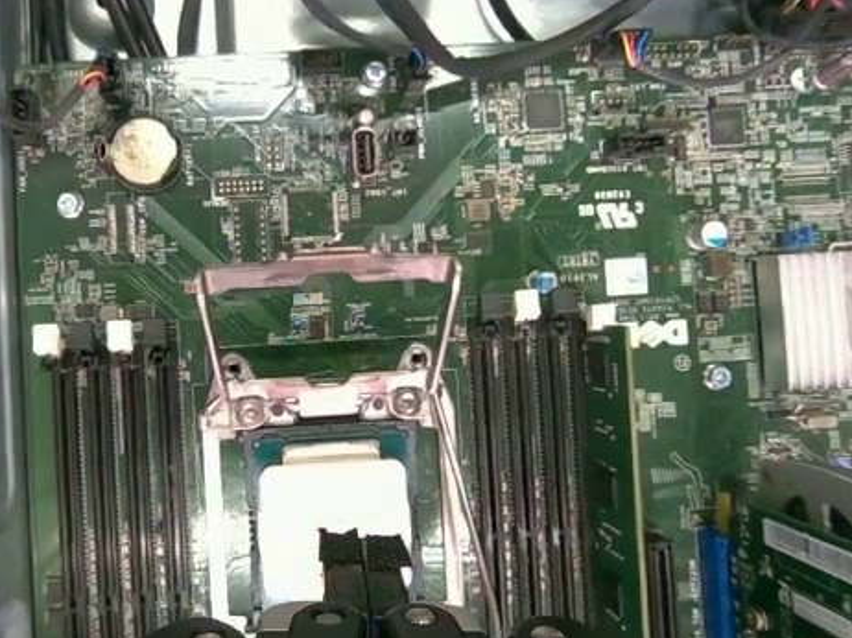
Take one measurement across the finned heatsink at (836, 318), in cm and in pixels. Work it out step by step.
Actual span ≈ 4.2 cm
Opposite edges: (834, 252), (840, 388)
Span in pixels = √((840 − 834)² + (388 − 252)²) = 136 px
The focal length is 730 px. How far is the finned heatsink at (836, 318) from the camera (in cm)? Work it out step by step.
Depth = focal length × actual span ÷ span in pixels = 730 × 4.2 ÷ 136 = 22.5 cm
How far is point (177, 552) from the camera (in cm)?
21.8
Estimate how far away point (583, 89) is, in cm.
22.9
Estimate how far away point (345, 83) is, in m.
0.23
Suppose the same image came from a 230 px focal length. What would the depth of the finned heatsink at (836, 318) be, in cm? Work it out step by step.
Depth = focal length × actual span ÷ span in pixels = 230 × 4.2 ÷ 136 = 7.1 cm
